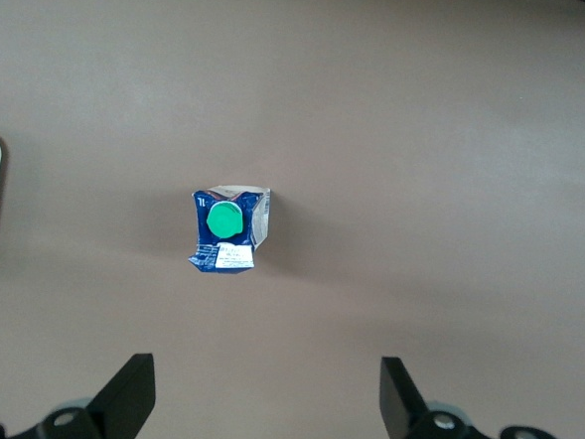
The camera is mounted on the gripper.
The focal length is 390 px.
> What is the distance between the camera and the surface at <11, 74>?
~0.527 m
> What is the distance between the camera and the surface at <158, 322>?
~0.574 m
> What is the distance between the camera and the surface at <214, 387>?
~0.588 m
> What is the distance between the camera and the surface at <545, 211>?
~0.555 m
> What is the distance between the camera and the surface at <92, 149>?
~0.541 m
